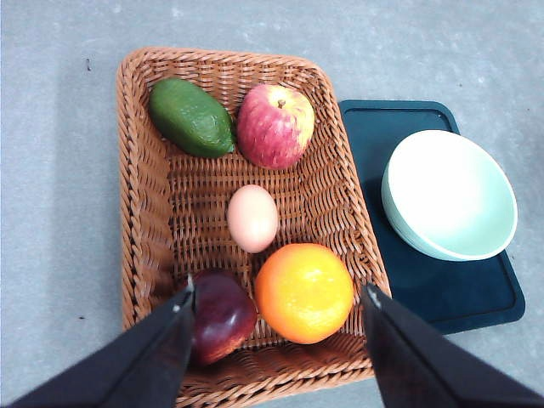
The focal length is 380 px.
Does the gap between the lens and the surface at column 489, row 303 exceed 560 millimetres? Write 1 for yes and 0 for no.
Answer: 0
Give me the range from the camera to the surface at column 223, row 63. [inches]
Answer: Seen from the camera, the surface at column 223, row 63 lies at a depth of 14.4 inches.
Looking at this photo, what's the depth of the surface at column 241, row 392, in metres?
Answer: The camera is separated from the surface at column 241, row 392 by 0.250 metres.
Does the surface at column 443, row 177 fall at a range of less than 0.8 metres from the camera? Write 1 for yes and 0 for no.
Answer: 1
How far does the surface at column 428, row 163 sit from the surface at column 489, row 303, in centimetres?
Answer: The real-world distance between the surface at column 489, row 303 and the surface at column 428, row 163 is approximately 15.8 centimetres.
